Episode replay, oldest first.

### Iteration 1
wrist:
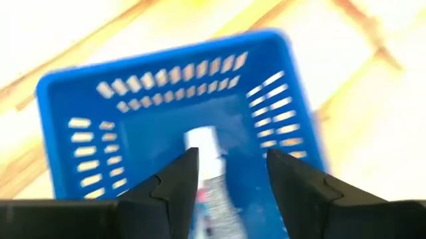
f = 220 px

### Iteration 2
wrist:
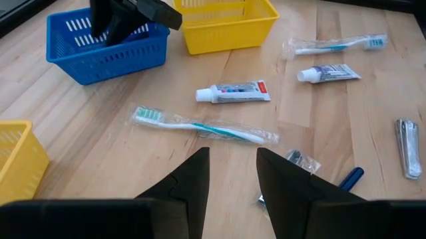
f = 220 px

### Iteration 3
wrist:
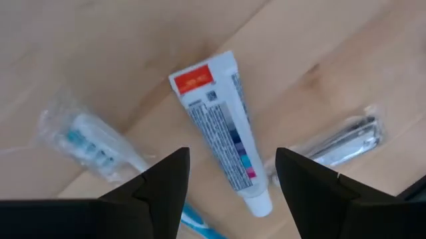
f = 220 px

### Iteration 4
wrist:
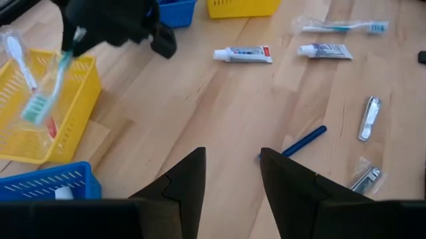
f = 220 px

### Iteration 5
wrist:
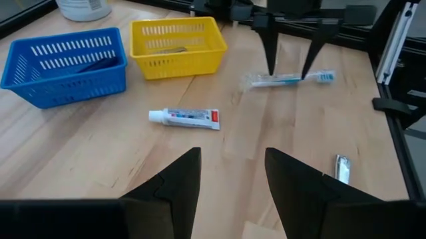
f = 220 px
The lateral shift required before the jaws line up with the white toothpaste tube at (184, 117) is 5.3 centimetres left.
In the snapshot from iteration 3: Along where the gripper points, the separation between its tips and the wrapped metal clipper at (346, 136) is 3.6 centimetres.
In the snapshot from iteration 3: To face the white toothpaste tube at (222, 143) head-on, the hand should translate 0.5 centimetres left and 0.1 centimetres up.
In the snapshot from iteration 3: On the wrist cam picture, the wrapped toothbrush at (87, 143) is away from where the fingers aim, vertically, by 0.6 centimetres up.
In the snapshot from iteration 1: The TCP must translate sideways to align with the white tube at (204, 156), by 1.6 centimetres left.
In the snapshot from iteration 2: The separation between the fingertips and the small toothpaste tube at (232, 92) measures 18.2 centimetres.
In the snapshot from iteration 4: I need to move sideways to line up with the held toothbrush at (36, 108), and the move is 23.2 centimetres left.
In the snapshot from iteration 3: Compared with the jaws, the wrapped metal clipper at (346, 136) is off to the right.
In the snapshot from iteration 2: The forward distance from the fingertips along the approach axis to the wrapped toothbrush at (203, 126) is 14.7 centimetres.
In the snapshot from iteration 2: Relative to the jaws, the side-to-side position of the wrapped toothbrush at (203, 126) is 2.5 centimetres left.
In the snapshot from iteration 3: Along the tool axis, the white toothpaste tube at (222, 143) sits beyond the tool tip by 1.5 centimetres.
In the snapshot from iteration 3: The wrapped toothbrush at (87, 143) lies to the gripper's left.
